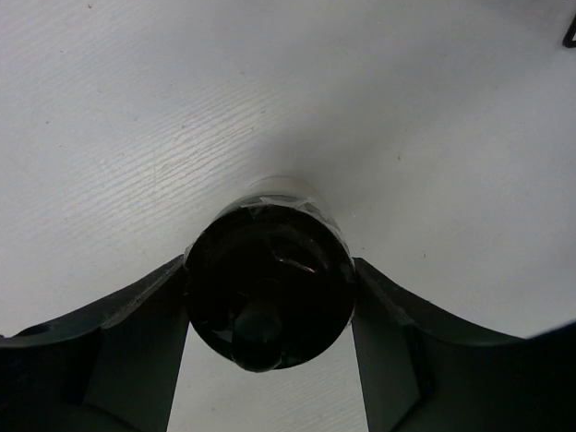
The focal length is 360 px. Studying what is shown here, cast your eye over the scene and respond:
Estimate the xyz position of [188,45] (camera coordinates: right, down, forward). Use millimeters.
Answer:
(-58, -99, 210)

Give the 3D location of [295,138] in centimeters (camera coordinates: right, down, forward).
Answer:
(0.5, -4.8, 22.4)

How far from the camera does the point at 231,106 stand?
0.218m

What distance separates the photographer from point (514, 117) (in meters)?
0.233

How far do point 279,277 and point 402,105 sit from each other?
159 millimetres

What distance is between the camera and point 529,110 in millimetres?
233

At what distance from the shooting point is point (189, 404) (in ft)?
0.815

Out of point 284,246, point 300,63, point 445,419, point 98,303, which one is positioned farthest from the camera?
point 300,63

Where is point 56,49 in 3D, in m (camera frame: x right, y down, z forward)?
(-0.132, -0.095, 0.205)

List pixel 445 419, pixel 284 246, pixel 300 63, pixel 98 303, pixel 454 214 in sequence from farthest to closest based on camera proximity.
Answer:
pixel 454 214, pixel 300 63, pixel 284 246, pixel 98 303, pixel 445 419

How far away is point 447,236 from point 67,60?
0.259 metres

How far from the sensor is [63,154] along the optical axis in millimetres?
214

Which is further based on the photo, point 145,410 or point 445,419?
point 145,410

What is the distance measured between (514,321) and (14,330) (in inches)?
13.54

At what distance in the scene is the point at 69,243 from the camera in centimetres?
22.3

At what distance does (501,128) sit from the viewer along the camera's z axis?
0.767 feet

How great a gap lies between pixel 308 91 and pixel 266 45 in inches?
1.43

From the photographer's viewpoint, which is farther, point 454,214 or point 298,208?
point 454,214

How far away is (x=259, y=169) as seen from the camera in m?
0.226

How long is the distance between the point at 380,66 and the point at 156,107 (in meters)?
0.138

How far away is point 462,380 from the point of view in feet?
0.182

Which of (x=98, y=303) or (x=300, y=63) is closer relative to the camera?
(x=98, y=303)

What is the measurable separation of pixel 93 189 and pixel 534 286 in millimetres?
305
